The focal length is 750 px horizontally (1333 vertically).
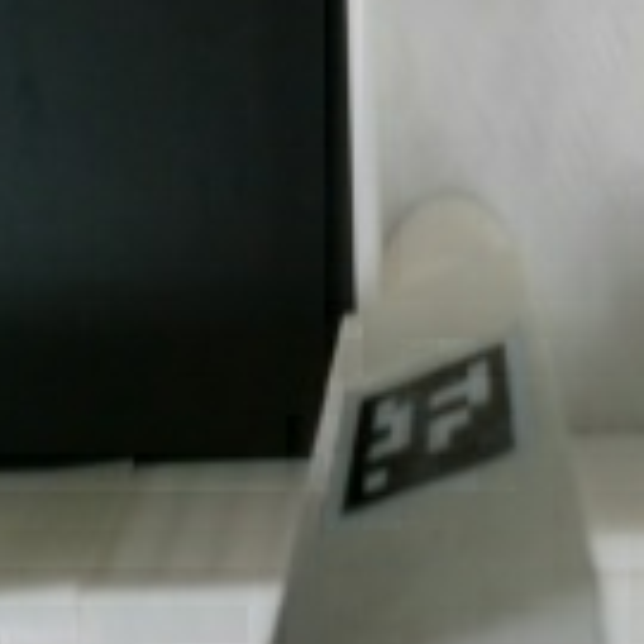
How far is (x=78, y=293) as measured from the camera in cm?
15.9

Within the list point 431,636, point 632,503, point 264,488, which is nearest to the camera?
point 431,636

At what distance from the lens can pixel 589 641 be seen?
0.220 feet

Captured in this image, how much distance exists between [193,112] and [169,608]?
5.3 centimetres

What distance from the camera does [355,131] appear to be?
0.12m

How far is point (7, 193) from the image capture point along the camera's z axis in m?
0.16

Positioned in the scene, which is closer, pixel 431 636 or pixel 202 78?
pixel 431 636

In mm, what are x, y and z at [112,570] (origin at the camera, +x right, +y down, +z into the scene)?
(-38, 25, 142)

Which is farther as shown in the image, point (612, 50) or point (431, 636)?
point (612, 50)

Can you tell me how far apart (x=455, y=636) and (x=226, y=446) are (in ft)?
0.33

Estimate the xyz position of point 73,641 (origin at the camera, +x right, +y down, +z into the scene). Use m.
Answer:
(-0.043, 0.031, 0.138)

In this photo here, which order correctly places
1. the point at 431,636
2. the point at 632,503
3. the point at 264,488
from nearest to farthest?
1. the point at 431,636
2. the point at 632,503
3. the point at 264,488

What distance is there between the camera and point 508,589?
0.07 metres

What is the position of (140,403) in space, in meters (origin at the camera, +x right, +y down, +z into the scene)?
(-0.037, 0.009, 0.162)

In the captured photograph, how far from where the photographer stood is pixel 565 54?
5.47 inches

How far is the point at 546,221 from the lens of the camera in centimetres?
14.5

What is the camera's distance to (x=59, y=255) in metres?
0.16

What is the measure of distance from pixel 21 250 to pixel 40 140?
14 mm

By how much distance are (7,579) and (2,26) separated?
0.06m

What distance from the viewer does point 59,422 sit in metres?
0.16

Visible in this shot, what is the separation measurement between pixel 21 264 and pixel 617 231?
119 mm

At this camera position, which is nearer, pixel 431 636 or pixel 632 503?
pixel 431 636
